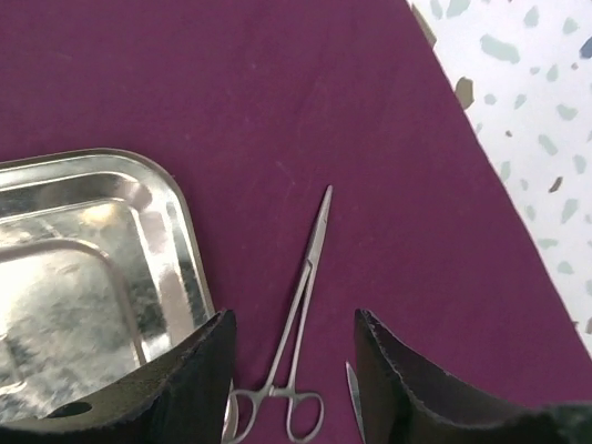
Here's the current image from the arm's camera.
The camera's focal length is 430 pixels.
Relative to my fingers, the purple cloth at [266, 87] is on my left.
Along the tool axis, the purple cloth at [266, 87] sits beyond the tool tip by 12.3 centimeters.
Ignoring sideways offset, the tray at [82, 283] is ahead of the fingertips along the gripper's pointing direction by 3.6 centimeters.
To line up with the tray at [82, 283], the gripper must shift left.
